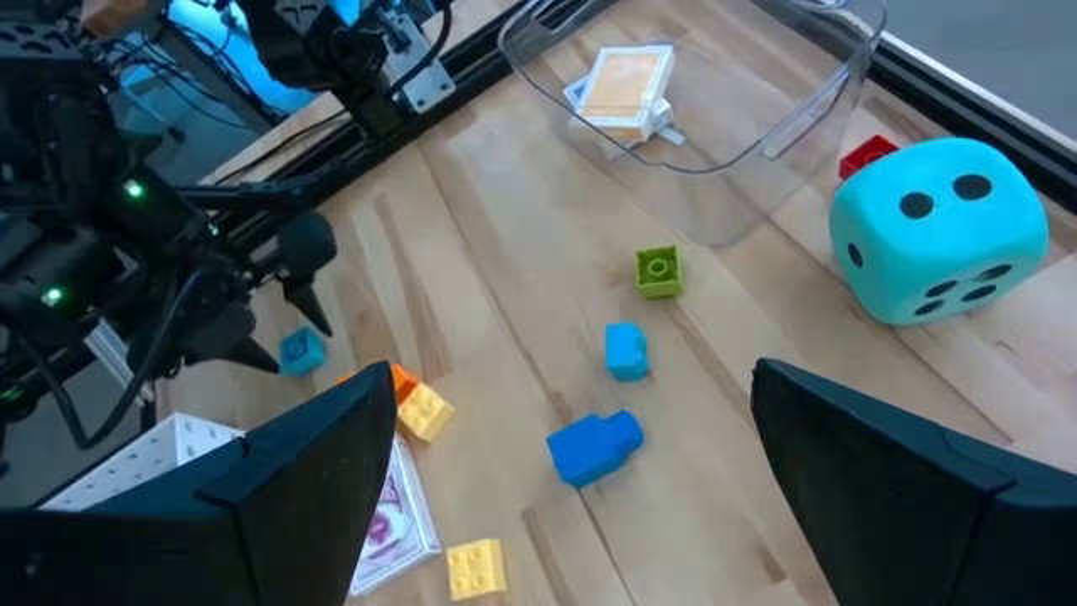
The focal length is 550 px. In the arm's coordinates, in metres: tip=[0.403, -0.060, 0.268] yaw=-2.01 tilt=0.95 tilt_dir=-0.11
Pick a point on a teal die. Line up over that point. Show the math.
Teal die: pixel (936, 211)
Where the gripper would land: (739, 539)
Error right in the picture: about 0.135 m
Error up in the picture: about 0.147 m
Picture right, in the arm's axes = (cos(yaw), sin(yaw)) = (cos(-2.01), sin(-2.01)) = (-0.425, -0.905)
Picture up, in the arm's axes = (-sin(yaw), cos(yaw)) = (0.905, -0.425)
Move = error right * picture right + error up * picture up = 0.135 * (-0.425, -0.905) + 0.147 * (0.905, -0.425) = (0.076, -0.185) m
Target = tip + move = (0.403, -0.060) + (0.076, -0.185) = (0.479, -0.245) m
Distance to move = sqrt(0.076^2 + (-0.185)^2) = 0.200 m
Lined up before moving (within 0.02 m)? 0.200 >= 0.02, so no
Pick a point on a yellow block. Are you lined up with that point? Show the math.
Yellow block: pixel (477, 564)
Where the gripper would land: (739, 539)
Error right in the picture: about -0.164 m
Error up in the picture: about -0.012 m
Picture right, in the arm's axes = (cos(yaw), sin(yaw)) = (cos(-2.01), sin(-2.01)) = (-0.425, -0.905)
Picture up, in the arm's axes = (-sin(yaw), cos(yaw)) = (0.905, -0.425)
Move = error right * picture right + error up * picture up = -0.164 * (-0.425, -0.905) + (-0.012) * (0.905, -0.425) = (0.059, 0.154) m
Target = tip + move = (0.403, -0.060) + (0.059, 0.154) = (0.462, 0.094) m
Distance to move = sqrt(0.059^2 + 0.154^2) = 0.165 m
Lined up (within 0.02 m)? 0.165 >= 0.02, so no
